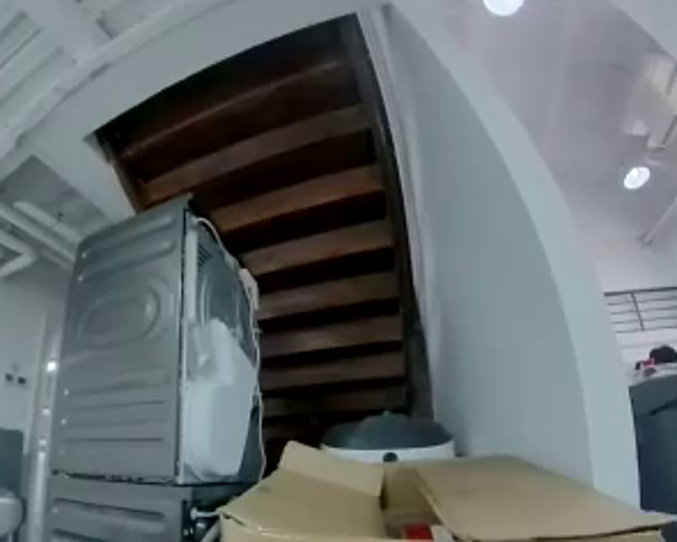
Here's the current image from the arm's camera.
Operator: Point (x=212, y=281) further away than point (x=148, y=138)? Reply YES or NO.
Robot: NO
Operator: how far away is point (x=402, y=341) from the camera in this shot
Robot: The camera is 2.11 m from point (x=402, y=341).
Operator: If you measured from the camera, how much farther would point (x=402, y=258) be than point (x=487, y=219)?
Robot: Around 0.90 m deeper.
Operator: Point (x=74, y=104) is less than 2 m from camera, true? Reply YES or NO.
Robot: YES
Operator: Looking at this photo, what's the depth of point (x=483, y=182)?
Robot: Somewhere near 1.00 m.
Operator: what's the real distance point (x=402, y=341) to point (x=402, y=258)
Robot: Roughly 0.50 m in a straight line.
